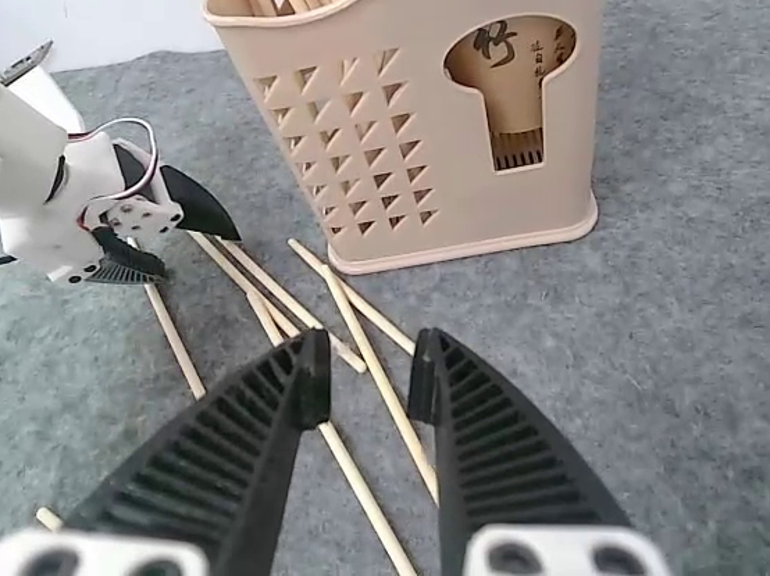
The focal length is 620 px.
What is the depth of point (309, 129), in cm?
25.9
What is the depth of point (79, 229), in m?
0.29
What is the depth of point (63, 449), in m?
0.31
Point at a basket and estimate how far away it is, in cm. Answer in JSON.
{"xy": [448, 120], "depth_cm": 25.5}
